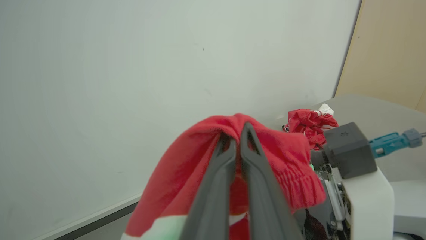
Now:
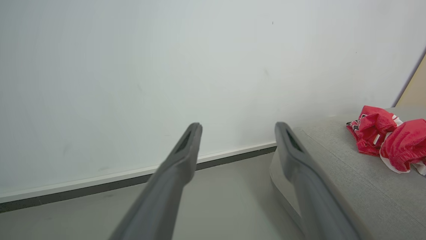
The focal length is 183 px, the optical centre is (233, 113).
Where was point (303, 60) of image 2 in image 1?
[240, 74]
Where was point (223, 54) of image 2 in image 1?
[161, 84]
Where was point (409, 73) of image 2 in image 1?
[339, 65]
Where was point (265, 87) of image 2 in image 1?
[210, 104]
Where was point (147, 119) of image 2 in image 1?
[95, 161]
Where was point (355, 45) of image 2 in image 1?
[284, 52]
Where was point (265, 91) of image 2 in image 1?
[212, 108]
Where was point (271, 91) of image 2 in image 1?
[218, 106]
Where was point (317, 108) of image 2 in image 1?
[266, 112]
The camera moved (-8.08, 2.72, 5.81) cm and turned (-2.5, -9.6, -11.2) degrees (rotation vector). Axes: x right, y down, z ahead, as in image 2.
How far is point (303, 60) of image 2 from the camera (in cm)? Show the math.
Same point in image 1: (240, 74)
Lens distortion: small
With the camera's turn undone = (240, 74) rotated by (2.5, 9.6, 11.2) degrees = (280, 70)
Parallax in x = 280 - 303 = -23 px
Pixels from centre = 280 - 233 = 47 px
Depth = (focal length × move right - pixels from centre × move ahead) / parallax = (183 × (-8.08) - 47 × 5.81) / (-23) = (-1478.64 - 273.07) / (-23) = -1751.71 / (-23) = 76.2 cm
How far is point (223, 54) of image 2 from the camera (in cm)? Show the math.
Same point in image 1: (161, 84)
Lens distortion: small
With the camera's turn undone = (161, 84) rotated by (2.5, 9.6, 11.2) degrees = (201, 67)
Parallax in x = 201 - 223 = -22 px
Pixels from centre = 201 - 233 = -32 px
Depth = (focal length × move right - pixels from centre × move ahead) / parallax = (183 × (-8.08) - (-32) × 5.81) / (-22) = (-1478.64 - (-185.92)) / (-22) = -1292.72 / (-22) = 58.8 cm
